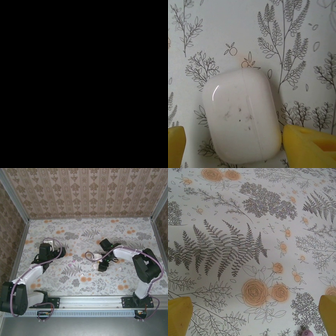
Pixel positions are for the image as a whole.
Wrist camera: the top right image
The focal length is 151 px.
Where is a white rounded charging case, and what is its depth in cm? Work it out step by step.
Location: (241, 114)
Opposite edges: (208, 124), (275, 109)
Apparent size = sqrt((275 - 208)^2 + (124 - 109)^2) = 69 px
Actual size: about 4.4 cm
Distance from the camera = focal length * actual size / apparent size = 151 * 4.4 / 69 = 9.6 cm
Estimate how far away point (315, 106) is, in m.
0.104
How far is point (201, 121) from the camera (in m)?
0.112
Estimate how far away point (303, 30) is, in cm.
10.4
